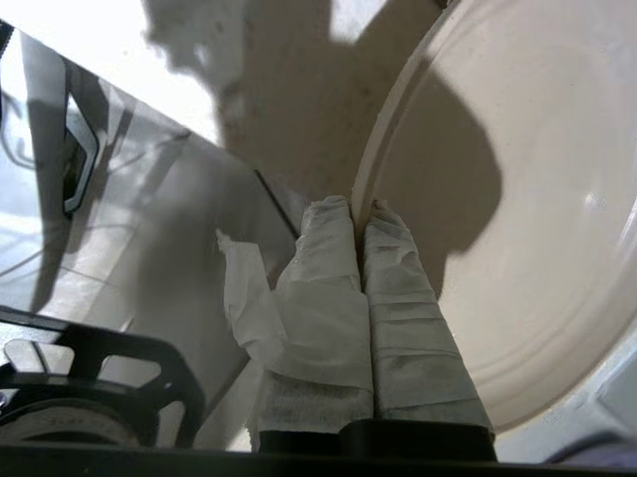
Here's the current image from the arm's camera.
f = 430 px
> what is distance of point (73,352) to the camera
0.242 meters
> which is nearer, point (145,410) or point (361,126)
point (361,126)
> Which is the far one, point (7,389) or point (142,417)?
point (142,417)
